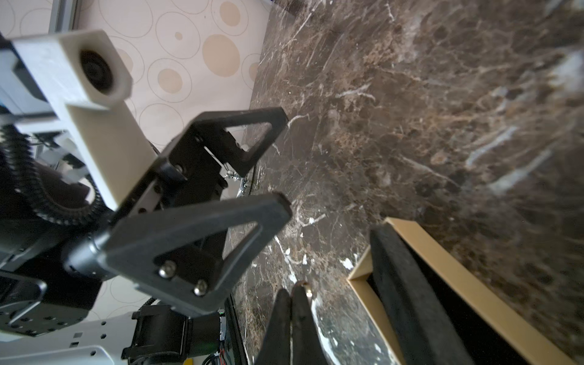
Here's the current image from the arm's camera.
**I'd like the distance from the camera to the point at (237, 48). [mm]**
609 mm

**what depth is the point at (152, 188) at
[mm]**
138 mm

**Going by depth from the camera, is the point at (294, 43) the nearer one relative to the point at (292, 309)?**
no

